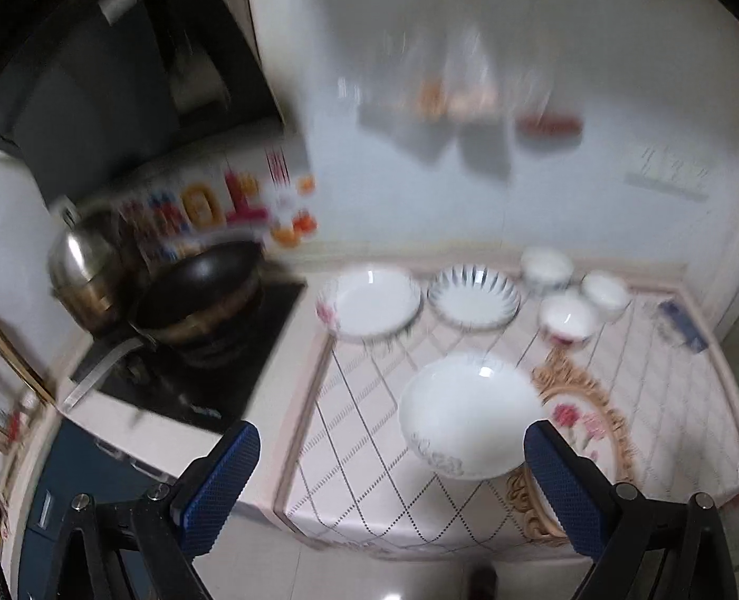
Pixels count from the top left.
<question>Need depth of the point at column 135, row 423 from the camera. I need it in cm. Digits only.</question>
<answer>50.4</answer>
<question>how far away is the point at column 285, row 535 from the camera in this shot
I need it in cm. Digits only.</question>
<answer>94.9</answer>
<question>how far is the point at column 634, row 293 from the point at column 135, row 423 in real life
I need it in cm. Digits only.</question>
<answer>114.0</answer>
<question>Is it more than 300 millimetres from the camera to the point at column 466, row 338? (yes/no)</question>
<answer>yes</answer>
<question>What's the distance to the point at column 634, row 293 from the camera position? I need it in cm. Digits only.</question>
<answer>57.4</answer>
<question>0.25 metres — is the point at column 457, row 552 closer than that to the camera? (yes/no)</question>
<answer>no</answer>
